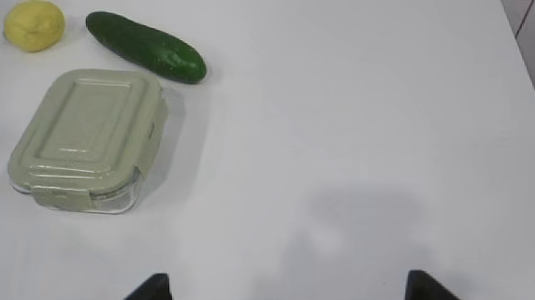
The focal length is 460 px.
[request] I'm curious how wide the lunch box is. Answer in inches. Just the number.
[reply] 4.4
